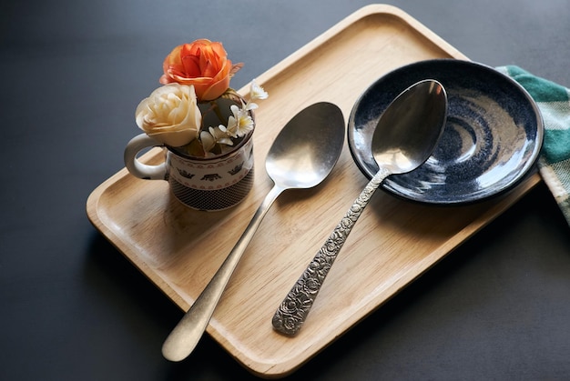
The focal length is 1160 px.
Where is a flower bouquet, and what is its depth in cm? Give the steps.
Location: (198, 102)
Opposite edges: (181, 153), (219, 43)
Apparent size = √((219 − 181)² + (153 − 43)²) = 116 px
Actual size ≈ 6.9 cm
Depth = focal length × actual size ÷ apparent size = 1160 × 6.9 ÷ 116 = 69.0 cm
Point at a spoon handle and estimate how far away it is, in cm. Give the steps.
Location: (211, 293)
Opposite edges: (171, 360), (279, 187)
Apparent size = √((279 − 171)² + (360 − 187)²) = 204 px
Actual size ≈ 12.0 cm
Depth = focal length × actual size ÷ apparent size = 1160 × 12.0 ÷ 204 = 68.2 cm
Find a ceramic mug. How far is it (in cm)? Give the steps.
Location: (198, 173)
Opposite edges: (125, 161), (252, 183)
Apparent size = √((252 − 125)² + (183 − 161)²) = 129 px
Actual size ≈ 8.1 cm
Depth = focal length × actual size ÷ apparent size = 1160 × 8.1 ÷ 129 = 72.8 cm
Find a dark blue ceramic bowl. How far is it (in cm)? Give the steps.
Location: (466, 137)
Opposite edges: (348, 128), (543, 135)
Apparent size = √((543 − 348)² + (135 − 128)²) = 195 px
Actual size ≈ 12.9 cm
Depth = focal length × actual size ÷ apparent size = 1160 × 12.9 ÷ 195 = 76.7 cm
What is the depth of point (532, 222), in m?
0.755
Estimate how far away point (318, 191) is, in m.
0.756
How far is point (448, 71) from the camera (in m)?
0.789
